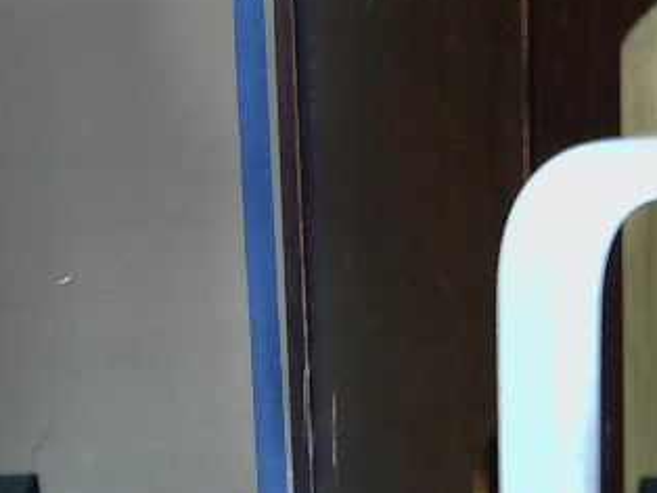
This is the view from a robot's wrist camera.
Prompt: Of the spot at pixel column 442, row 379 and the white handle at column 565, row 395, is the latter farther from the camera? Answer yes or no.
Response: No

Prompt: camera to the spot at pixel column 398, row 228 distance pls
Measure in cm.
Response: The depth is 22.8 cm.

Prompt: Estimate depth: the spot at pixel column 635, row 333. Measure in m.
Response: Depth: 0.156 m.

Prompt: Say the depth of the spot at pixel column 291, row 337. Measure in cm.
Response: About 29.3 cm.

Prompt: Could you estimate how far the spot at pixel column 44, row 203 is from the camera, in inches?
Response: Depth: 10.3 in.

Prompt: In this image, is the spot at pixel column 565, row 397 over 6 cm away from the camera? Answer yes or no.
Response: Yes

